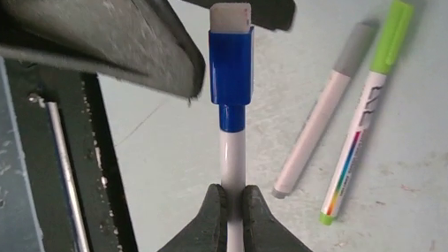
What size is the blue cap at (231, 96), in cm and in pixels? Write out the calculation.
True size ≈ 3.2 cm
Edge pixels: (231, 34), (231, 132)
Apparent size = 132 - 34 = 98 px
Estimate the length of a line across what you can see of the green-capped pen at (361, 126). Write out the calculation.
True size ≈ 13.7 cm
Edge pixels: (328, 224), (404, 2)
Apparent size = sqrt((404 - 328)^2 + (224 - 2)^2) = 235 px
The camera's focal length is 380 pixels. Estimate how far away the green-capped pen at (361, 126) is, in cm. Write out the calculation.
Depth = focal length * true size / apparent size = 380 * 13.7 / 235 = 22.2 cm
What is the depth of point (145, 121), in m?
0.33
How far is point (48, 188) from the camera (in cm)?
40.2
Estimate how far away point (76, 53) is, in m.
0.11
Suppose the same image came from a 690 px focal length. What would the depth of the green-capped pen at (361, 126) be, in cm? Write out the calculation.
Depth = focal length * true size / apparent size = 690 * 13.7 / 235 = 40.2 cm
